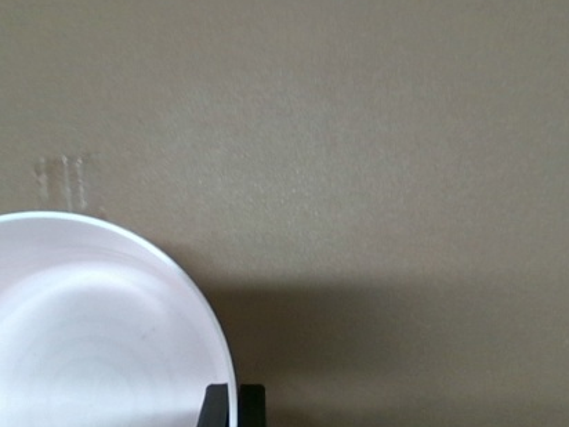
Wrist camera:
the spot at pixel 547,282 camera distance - 0.18 m.
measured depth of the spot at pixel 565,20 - 0.19 m.
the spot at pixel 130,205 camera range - 0.18 m.
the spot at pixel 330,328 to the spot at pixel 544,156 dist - 0.09 m.
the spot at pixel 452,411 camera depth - 0.18 m.
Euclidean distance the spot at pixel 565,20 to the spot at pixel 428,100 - 0.06 m.
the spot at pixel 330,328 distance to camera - 0.18 m.
